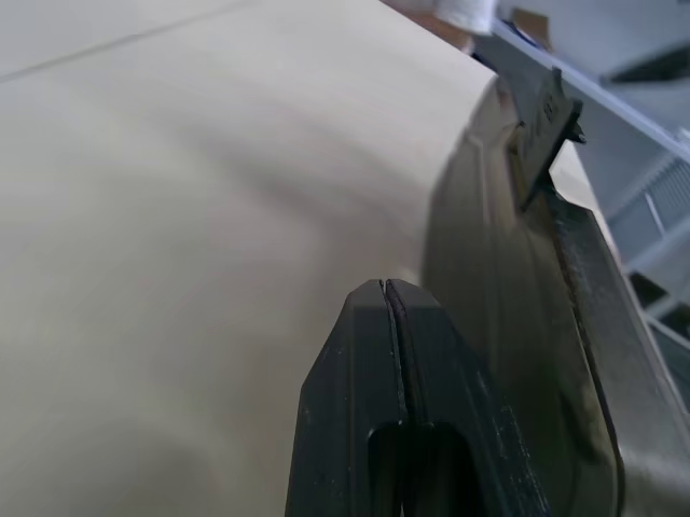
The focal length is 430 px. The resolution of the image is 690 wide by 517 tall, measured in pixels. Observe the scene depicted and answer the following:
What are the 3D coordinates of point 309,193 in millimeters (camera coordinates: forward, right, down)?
(211, -17, -33)

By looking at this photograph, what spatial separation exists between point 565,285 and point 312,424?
66 millimetres

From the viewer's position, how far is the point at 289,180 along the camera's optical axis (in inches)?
8.33

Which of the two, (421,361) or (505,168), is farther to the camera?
(505,168)

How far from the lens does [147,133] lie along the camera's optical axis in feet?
0.621

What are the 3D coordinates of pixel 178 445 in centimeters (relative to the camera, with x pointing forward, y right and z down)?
(11.4, -4.4, 5.0)

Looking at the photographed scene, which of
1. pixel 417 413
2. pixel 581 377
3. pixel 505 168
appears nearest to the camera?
pixel 417 413

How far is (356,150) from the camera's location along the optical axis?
0.264 m

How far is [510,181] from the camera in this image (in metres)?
0.136

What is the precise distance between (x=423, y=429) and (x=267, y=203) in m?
0.151

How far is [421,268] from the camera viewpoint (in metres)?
0.209

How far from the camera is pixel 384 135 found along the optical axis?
0.296 metres

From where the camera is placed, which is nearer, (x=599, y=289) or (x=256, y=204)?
(x=599, y=289)

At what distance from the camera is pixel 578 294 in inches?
3.65

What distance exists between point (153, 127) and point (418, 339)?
0.579 feet

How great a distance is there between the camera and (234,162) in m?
0.202

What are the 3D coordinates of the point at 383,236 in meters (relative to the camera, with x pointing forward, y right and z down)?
(0.215, 0.019, -0.012)

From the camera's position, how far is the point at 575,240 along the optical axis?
10.7 centimetres

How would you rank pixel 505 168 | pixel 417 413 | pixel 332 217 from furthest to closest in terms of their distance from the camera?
pixel 332 217 > pixel 505 168 > pixel 417 413

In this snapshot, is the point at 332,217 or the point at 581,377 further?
the point at 332,217

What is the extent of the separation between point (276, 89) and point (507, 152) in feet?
0.567

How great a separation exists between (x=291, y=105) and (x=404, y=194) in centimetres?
9.1

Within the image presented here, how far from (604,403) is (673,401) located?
0.059 feet
